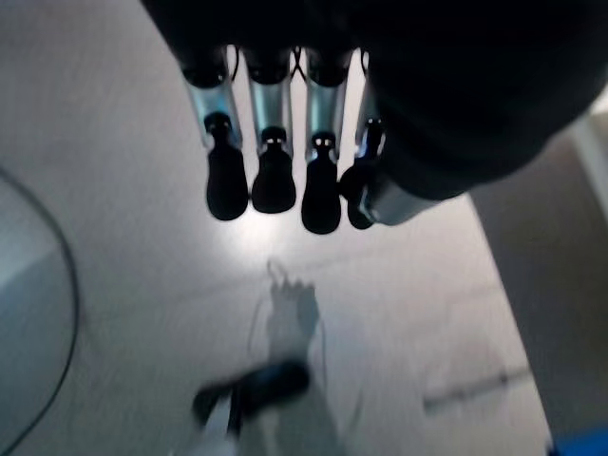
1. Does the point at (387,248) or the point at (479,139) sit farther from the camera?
The point at (387,248).
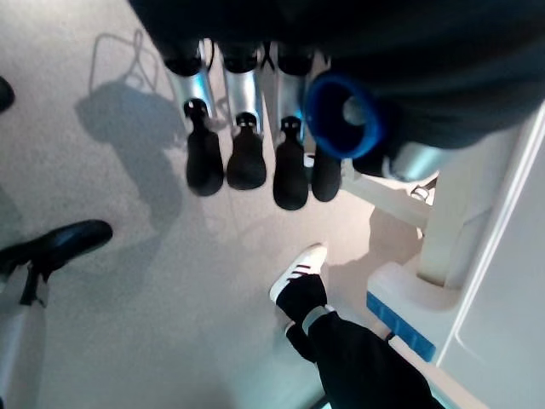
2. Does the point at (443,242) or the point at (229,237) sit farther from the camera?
The point at (229,237).
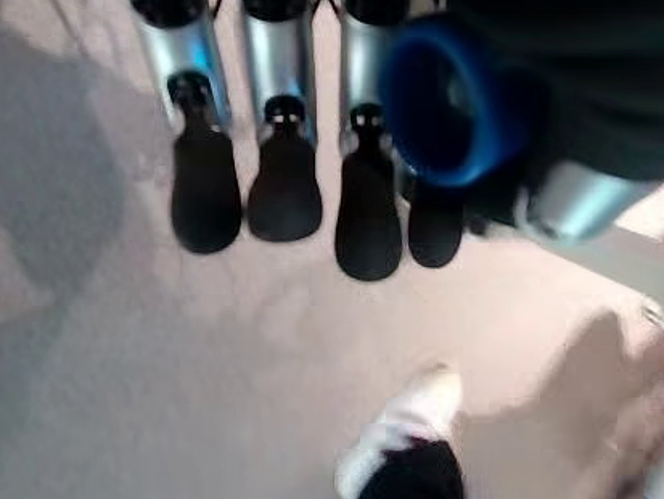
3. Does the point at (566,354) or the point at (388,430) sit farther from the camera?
The point at (566,354).
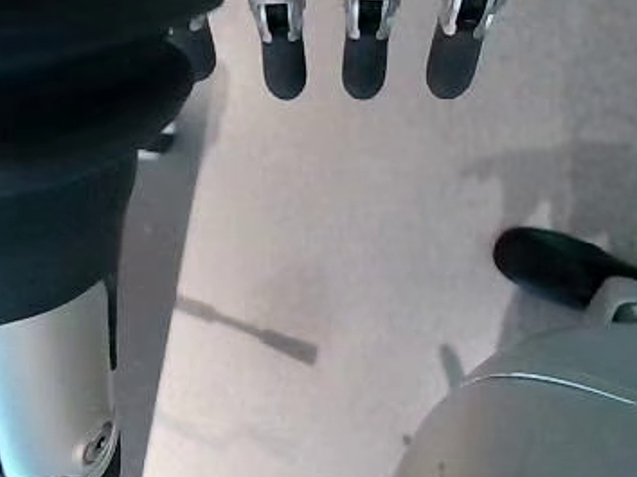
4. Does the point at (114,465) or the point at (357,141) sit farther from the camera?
The point at (357,141).
